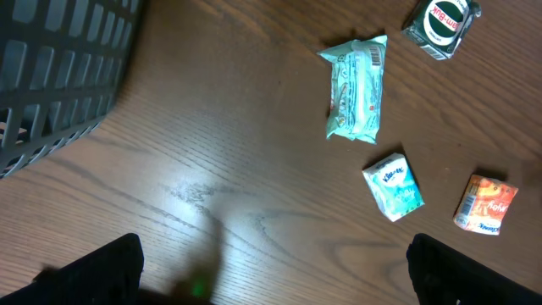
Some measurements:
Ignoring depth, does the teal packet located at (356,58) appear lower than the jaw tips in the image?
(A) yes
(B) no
(B) no
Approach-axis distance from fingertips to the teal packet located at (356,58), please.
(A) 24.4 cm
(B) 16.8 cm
(A) 24.4 cm
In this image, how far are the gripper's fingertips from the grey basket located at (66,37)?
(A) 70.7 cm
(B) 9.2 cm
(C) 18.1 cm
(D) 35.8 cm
(C) 18.1 cm
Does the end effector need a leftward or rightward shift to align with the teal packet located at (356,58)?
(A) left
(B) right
(B) right
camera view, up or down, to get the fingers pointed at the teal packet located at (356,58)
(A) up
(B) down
(A) up
